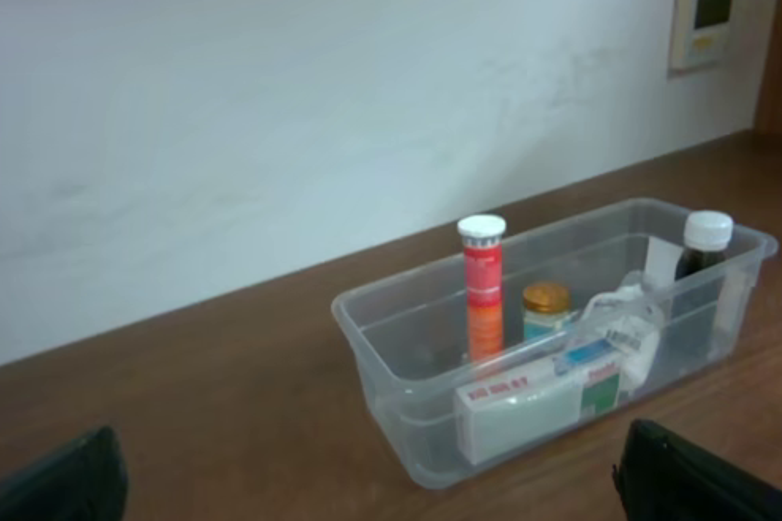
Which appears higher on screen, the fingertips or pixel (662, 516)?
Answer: the fingertips
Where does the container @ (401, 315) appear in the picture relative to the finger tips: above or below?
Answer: above
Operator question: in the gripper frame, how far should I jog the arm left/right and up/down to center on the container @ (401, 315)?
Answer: right: 20 mm, down: 146 mm
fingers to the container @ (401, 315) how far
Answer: 323 mm
